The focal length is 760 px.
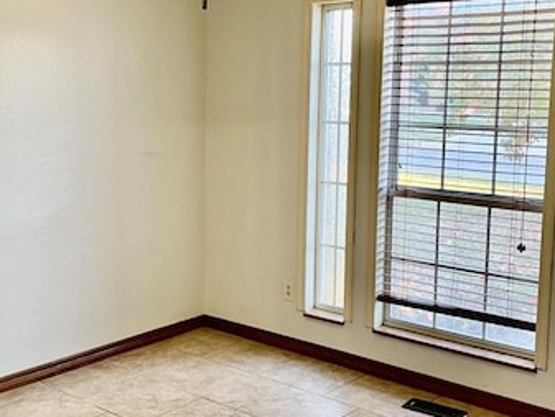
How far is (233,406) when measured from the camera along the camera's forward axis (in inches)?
153

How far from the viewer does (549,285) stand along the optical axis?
3659 mm

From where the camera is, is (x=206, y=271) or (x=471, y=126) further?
(x=206, y=271)

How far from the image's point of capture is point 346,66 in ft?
14.3

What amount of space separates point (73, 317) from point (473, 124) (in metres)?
2.38

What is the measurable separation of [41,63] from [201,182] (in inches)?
55.8

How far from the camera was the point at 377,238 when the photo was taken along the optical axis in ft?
13.8

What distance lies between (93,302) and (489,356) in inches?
85.3

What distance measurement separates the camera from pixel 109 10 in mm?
4202

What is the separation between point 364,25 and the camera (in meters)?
4.11

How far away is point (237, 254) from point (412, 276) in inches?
47.5

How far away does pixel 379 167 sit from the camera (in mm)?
4148

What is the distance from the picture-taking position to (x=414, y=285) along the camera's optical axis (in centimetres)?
416

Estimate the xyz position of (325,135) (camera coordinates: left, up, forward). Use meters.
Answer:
(-0.28, 0.42, 4.47)

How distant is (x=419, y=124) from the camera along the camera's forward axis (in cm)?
403

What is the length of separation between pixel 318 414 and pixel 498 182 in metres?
1.44

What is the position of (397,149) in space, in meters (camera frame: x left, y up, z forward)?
(-0.64, 0.32, 4.12)

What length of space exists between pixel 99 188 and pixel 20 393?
3.87 ft

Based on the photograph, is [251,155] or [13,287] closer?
[13,287]

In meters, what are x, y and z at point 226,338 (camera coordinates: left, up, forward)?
(0.33, -0.83, 4.88)

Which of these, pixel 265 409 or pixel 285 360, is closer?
pixel 265 409
